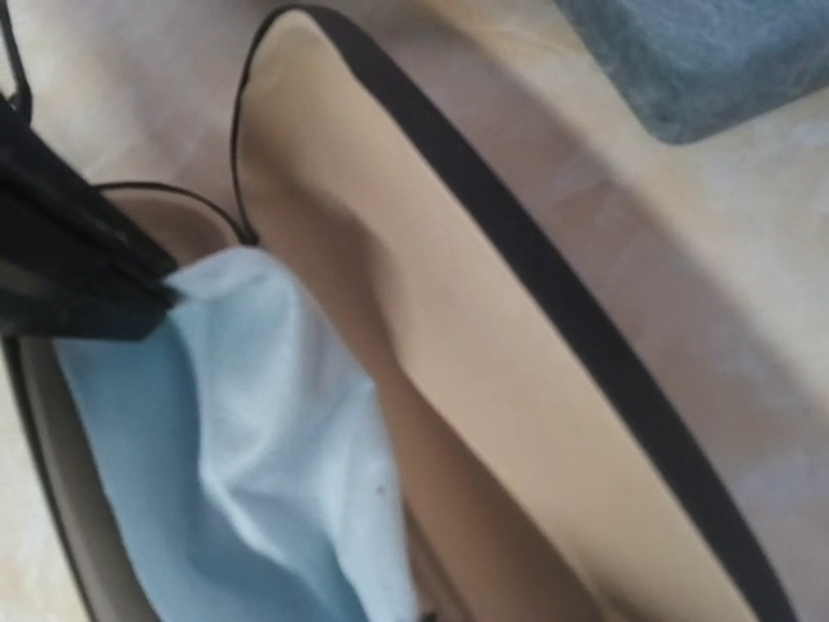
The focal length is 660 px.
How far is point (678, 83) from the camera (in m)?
0.12
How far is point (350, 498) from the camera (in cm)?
11.4
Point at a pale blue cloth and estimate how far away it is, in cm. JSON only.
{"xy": [235, 426], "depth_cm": 11.9}
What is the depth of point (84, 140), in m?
0.19
